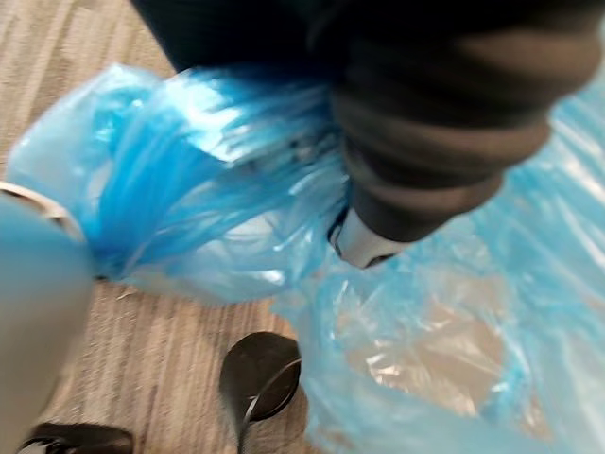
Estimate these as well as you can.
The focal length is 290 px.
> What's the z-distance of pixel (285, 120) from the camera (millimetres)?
77 millimetres.
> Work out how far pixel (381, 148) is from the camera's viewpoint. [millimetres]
62 millimetres.
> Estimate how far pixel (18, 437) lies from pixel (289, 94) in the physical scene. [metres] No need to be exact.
0.13 metres.
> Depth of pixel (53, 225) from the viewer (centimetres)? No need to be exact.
9 centimetres.
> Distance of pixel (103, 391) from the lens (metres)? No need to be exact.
0.48 metres.
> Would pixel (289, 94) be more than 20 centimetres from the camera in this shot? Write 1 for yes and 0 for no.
0
